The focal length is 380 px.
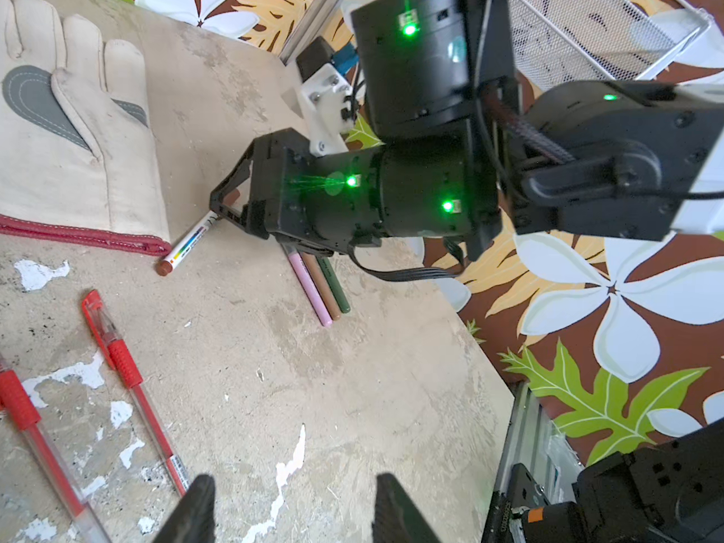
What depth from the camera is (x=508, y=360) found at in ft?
2.322

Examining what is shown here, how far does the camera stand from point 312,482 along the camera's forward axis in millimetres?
278

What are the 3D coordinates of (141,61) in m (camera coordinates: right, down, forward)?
(-0.227, -0.202, 0.357)

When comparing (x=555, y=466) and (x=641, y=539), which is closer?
(x=641, y=539)

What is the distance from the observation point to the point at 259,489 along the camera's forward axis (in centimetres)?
24.3

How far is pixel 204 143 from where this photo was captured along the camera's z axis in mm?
394

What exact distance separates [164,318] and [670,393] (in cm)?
69.0

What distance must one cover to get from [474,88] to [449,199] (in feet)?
0.162

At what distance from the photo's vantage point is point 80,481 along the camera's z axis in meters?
0.170

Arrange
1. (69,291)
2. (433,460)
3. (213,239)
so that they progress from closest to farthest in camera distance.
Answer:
(69,291) → (213,239) → (433,460)

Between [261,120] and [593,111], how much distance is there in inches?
16.98

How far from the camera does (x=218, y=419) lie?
0.807ft

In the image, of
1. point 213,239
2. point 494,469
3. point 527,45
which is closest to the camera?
point 213,239

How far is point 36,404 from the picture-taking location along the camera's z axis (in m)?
0.171

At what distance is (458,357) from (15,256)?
52.7cm

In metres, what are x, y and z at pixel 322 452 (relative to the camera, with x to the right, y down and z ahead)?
(-0.034, 0.137, 0.300)

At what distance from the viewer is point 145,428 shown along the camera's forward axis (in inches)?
8.12

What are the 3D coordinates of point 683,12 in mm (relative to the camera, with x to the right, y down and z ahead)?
(373, -287, 536)

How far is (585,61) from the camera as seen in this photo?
0.492 meters

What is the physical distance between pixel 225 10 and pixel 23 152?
476mm

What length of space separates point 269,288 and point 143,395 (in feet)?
0.526

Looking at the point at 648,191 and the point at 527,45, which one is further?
the point at 527,45

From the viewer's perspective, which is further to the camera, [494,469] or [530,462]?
[530,462]
